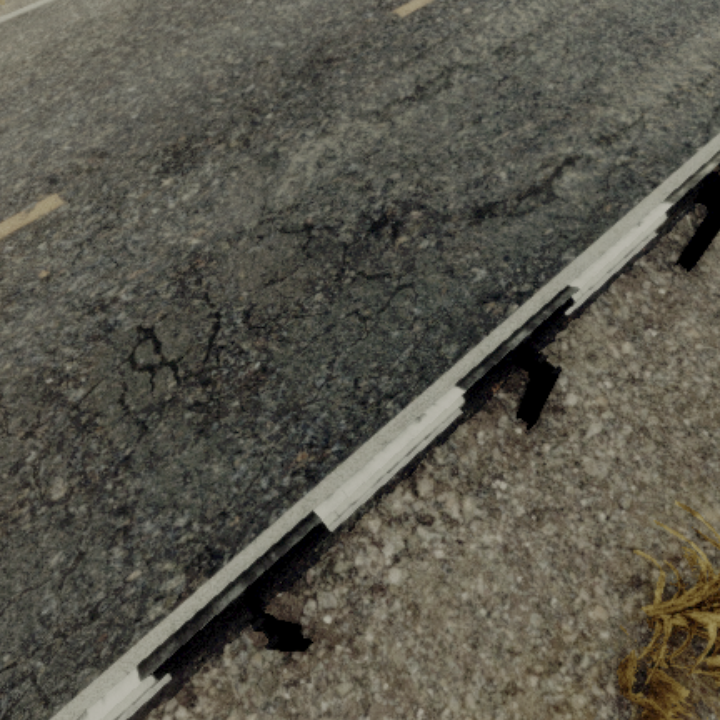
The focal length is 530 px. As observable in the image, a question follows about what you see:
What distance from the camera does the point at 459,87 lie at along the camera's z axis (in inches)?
206

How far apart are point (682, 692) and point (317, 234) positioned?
3879 mm

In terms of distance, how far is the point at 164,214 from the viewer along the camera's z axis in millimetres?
4745

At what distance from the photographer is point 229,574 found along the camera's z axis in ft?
11.1

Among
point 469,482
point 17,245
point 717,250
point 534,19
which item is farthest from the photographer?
point 534,19

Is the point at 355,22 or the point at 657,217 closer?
the point at 657,217

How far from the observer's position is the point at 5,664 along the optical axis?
328cm

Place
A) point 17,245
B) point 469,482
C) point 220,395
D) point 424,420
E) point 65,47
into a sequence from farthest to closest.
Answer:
1. point 65,47
2. point 17,245
3. point 220,395
4. point 469,482
5. point 424,420

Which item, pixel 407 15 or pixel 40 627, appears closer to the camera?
pixel 40 627

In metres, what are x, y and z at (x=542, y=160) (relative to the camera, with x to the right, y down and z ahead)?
(1.69, -1.83, 4.70)

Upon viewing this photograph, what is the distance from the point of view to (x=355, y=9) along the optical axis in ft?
19.8

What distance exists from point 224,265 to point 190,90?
2383 mm

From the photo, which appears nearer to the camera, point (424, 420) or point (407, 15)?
point (424, 420)

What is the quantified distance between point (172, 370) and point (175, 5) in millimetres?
5040

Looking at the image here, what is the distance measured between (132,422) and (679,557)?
3.73 m

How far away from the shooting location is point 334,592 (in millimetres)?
3395

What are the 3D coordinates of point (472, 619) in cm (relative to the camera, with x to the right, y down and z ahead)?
(70, 157, 325)

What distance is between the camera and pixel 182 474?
3.68 metres

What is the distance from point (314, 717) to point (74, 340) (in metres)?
3.07

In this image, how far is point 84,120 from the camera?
18.0 ft

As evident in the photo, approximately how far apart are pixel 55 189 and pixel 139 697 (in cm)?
430

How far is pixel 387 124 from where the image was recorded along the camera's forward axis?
16.6ft

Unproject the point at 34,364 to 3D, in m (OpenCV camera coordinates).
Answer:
(-2.37, 0.02, 4.15)
